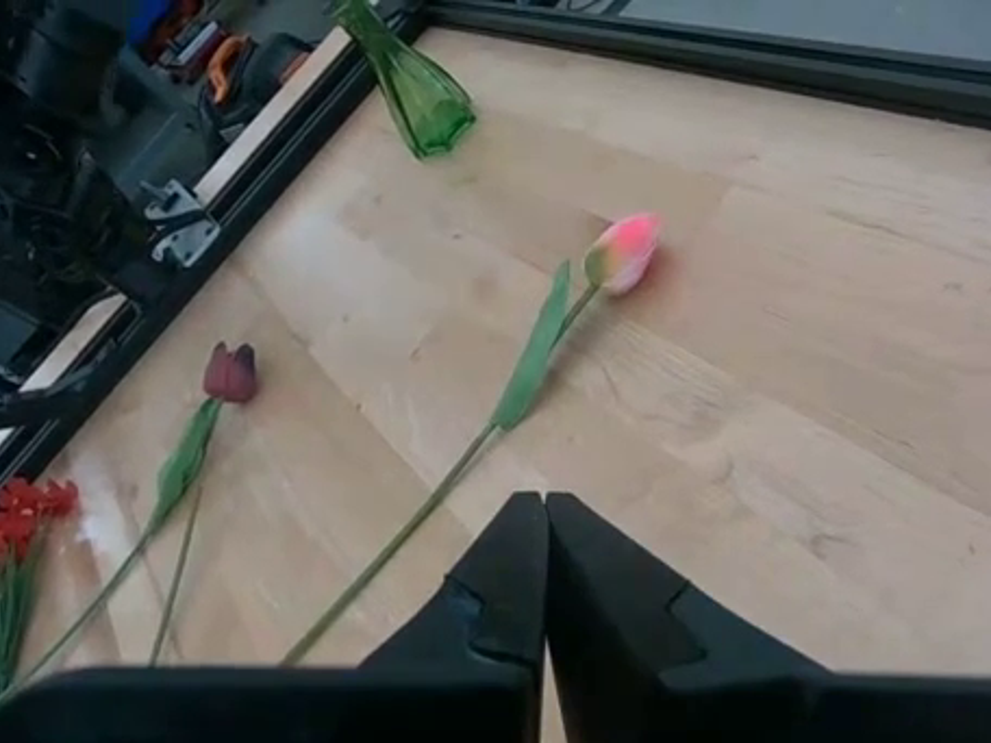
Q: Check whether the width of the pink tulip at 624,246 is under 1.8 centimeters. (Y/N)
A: N
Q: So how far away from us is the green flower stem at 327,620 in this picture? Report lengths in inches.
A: 15.4 inches
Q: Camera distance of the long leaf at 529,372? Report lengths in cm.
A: 39.2 centimeters
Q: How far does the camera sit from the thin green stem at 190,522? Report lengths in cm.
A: 50.0 centimeters
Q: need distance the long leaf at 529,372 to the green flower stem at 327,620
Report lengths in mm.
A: 178 millimeters
